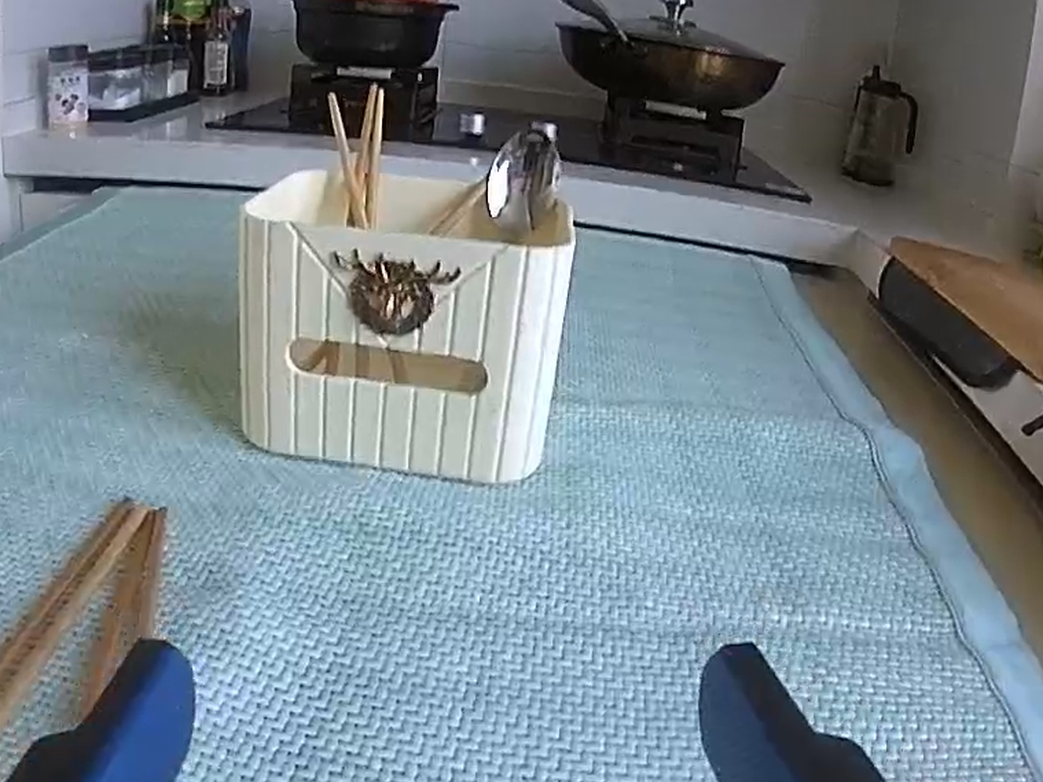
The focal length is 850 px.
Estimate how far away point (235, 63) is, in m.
1.34
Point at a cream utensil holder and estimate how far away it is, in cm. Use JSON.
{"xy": [390, 347], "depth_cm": 39.7}
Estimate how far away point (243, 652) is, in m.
0.30
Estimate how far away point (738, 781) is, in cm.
9.6
